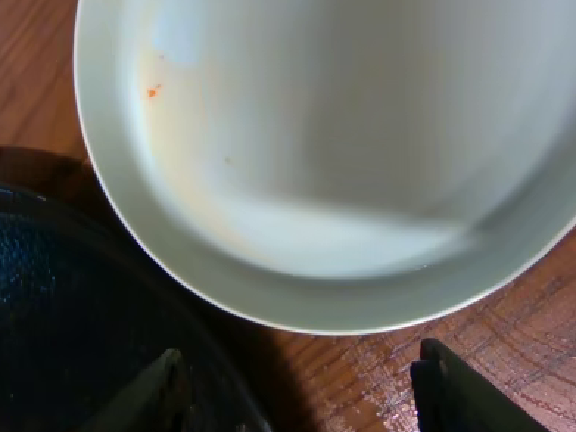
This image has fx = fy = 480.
what is distance of the spot at pixel x=254, y=227 to the camera
In mm, please.
Answer: 184 mm
what depth is the top plate at x=367, y=106 at
In mm, please.
Answer: 170 mm
From this vantage point, how far off is the spot at pixel x=90, y=187 (mm)?
Answer: 218 mm
the spot at pixel x=324, y=423 or the spot at pixel x=531, y=193 nearer to camera
Answer: The spot at pixel x=531, y=193
